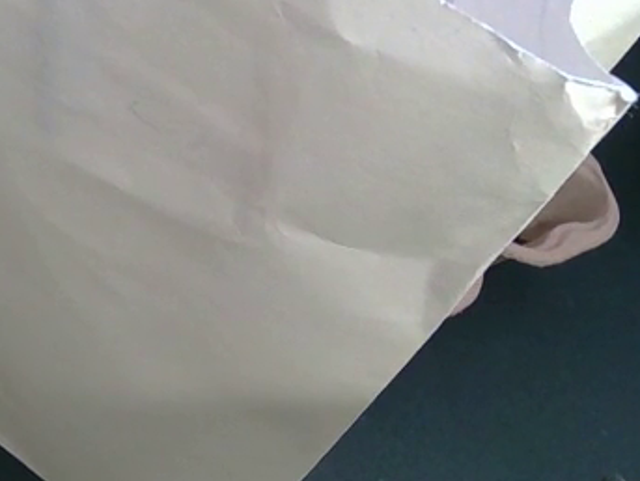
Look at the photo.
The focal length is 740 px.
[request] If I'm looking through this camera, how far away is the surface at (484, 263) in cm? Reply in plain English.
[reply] Along the camera's viewing axis, the surface at (484, 263) is 10.2 centimetres out.
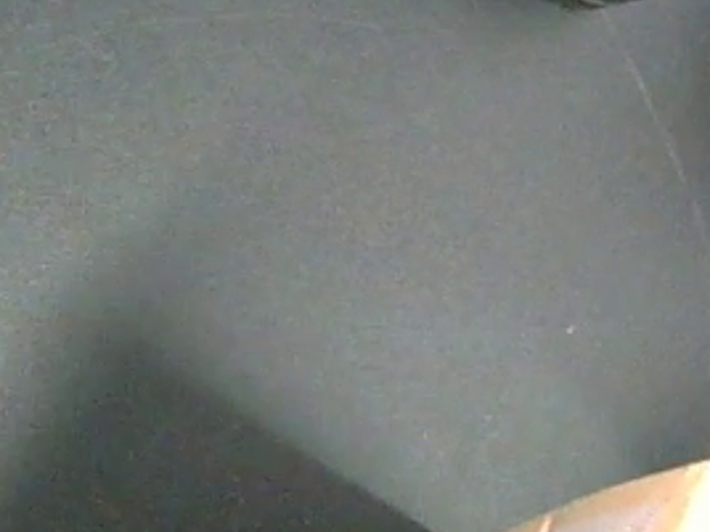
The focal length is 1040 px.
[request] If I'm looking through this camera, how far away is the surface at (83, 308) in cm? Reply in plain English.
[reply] Along the camera's viewing axis, the surface at (83, 308) is 19.1 centimetres out.
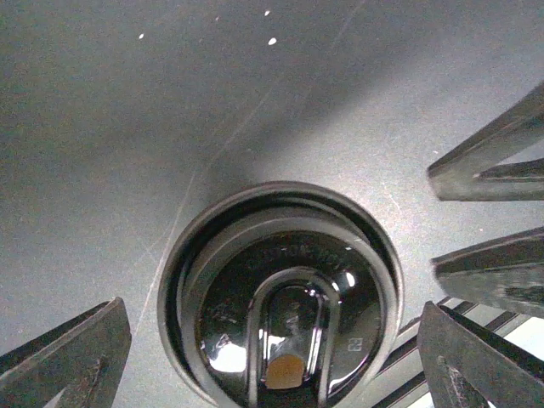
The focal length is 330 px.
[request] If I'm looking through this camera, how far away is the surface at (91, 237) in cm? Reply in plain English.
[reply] Along the camera's viewing axis, the surface at (91, 237) is 20.9 centimetres out.
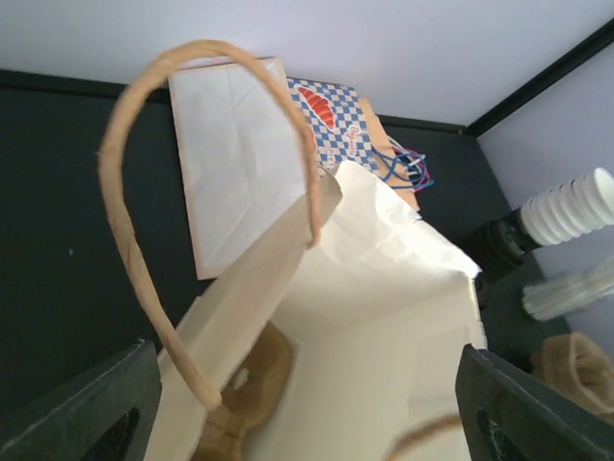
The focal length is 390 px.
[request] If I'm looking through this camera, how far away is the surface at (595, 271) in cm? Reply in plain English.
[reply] Along the camera's viewing axis, the surface at (595, 271) is 61.6 centimetres out.
